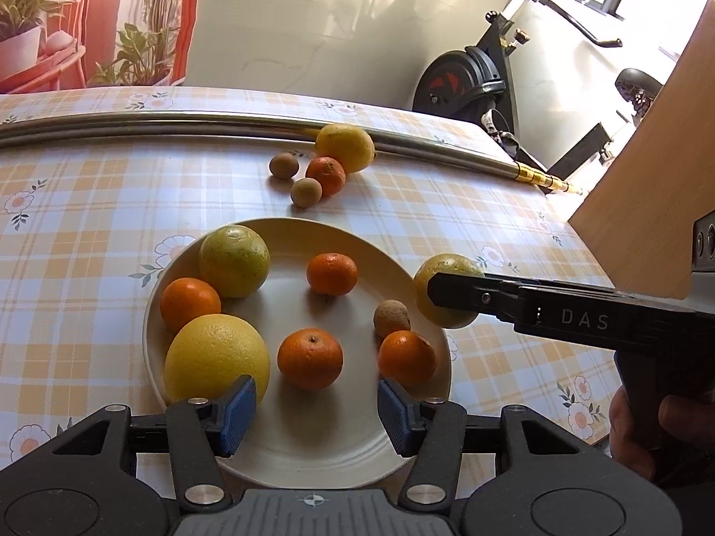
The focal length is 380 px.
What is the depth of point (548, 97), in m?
1.059
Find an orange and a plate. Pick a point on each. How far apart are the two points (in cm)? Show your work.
Orange: pixel (310, 365), depth: about 20.1 cm
Plate: pixel (292, 463), depth: about 19.4 cm
Gap across the image: about 5.6 cm
Depth gap = 20.1 - 19.4 = 0.7 cm
Distance = sqrt(gap across the image^2 + depth gap^2) = sqrt(5.6^2 + 0.7^2) = 5.6 cm
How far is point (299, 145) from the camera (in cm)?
40.6
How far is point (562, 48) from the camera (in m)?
0.928
